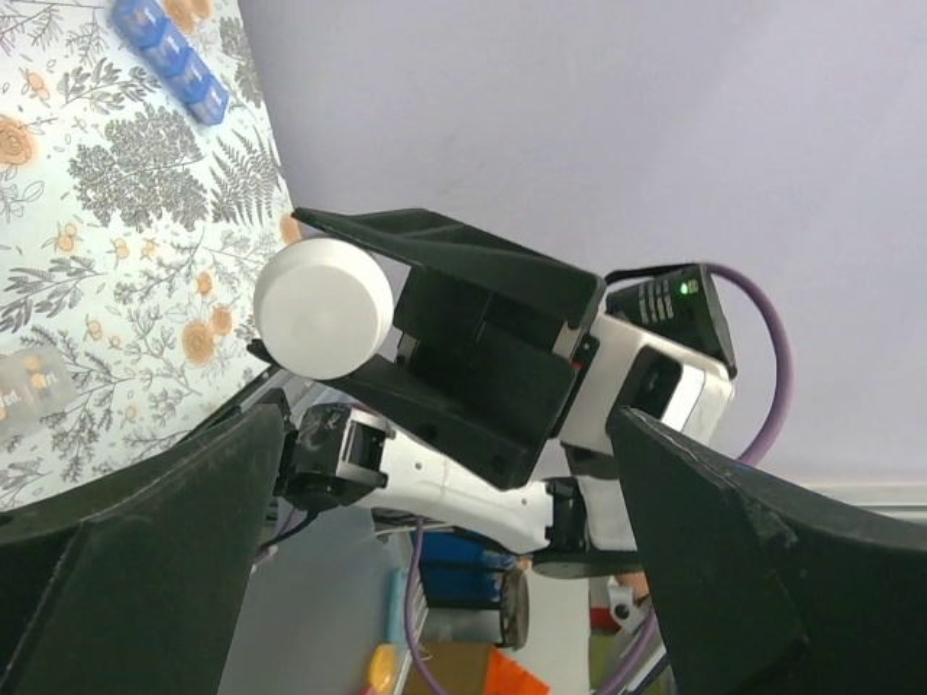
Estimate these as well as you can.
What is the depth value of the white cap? That's 18.0cm.
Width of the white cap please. roughly 4.6cm
